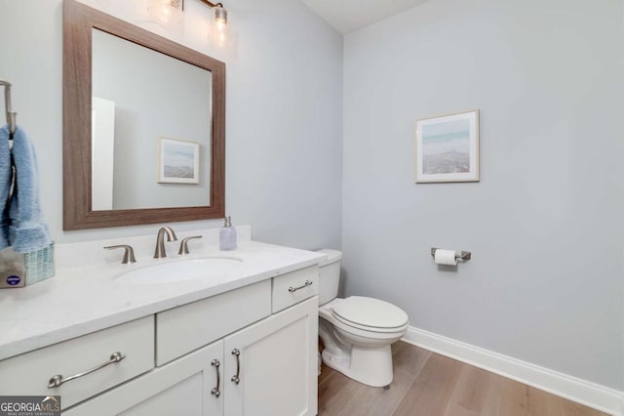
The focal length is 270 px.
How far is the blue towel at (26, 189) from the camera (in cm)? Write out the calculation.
Edge pixels: (23, 129), (22, 253)
True size ≈ 32.7 cm
Size in pixels = √((23 − 22)² + (253 − 129)²) = 124 px
Distance = focal length × true size ÷ size in pixels = 270 × 32.7 ÷ 124 = 71.2 cm
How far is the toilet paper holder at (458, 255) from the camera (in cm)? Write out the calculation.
Edge pixels: (430, 251), (471, 255)
True size ≈ 27.8 cm
Size in pixels = √((471 − 430)² + (255 − 251)²) = 41 px
Distance = focal length × true size ÷ size in pixels = 270 × 27.8 ÷ 41 = 183.1 cm
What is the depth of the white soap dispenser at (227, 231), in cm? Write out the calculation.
Edge pixels: (227, 215), (228, 250)
True size ≈ 17.9 cm
Size in pixels = √((228 − 227)² + (250 − 215)²) = 35 px
Distance = focal length × true size ÷ size in pixels = 270 × 17.9 ÷ 35 = 138.1 cm
